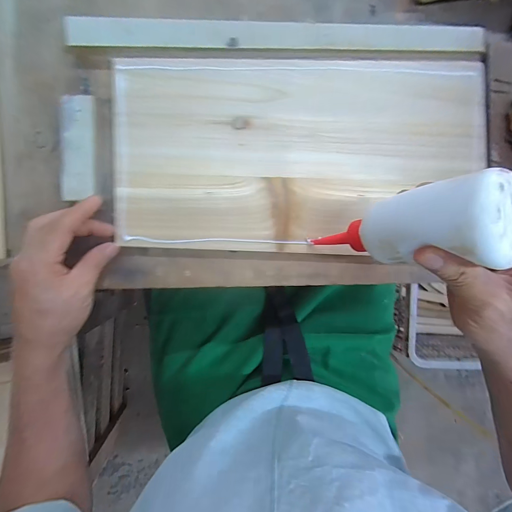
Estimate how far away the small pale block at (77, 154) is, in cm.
28.8
